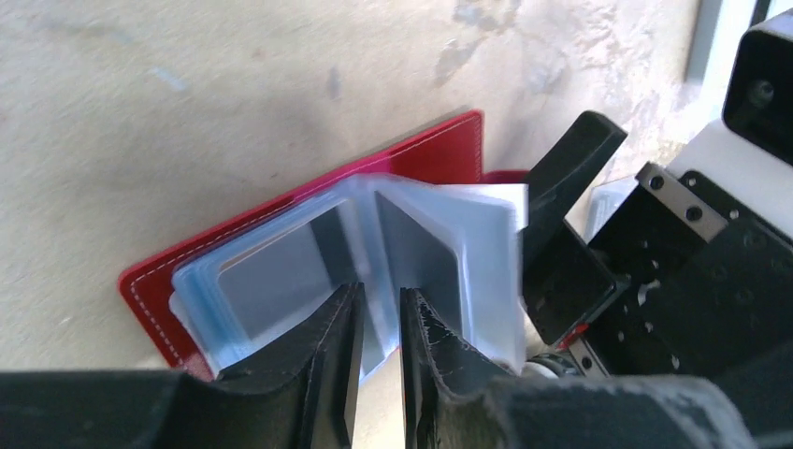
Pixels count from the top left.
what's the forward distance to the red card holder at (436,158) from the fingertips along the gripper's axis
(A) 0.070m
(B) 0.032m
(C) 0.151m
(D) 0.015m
A
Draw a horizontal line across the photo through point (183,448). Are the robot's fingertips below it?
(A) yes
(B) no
B
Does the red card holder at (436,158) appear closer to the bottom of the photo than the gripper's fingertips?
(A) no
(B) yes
A
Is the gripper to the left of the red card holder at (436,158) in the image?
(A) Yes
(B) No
A
